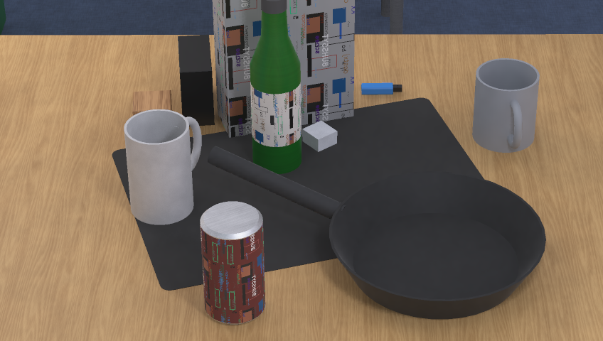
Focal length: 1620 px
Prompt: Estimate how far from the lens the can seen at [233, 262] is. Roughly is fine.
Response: around 1.7 m

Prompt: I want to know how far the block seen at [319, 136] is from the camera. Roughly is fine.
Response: around 2.0 m

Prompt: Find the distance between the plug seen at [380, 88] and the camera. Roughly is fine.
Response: around 2.1 m

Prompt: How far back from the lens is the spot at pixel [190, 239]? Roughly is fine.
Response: around 1.9 m

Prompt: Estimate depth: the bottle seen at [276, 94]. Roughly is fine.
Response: around 1.9 m

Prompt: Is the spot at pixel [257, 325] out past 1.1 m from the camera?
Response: yep

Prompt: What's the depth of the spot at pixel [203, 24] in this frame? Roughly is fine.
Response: around 3.9 m

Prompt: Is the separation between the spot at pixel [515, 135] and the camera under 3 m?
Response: yep

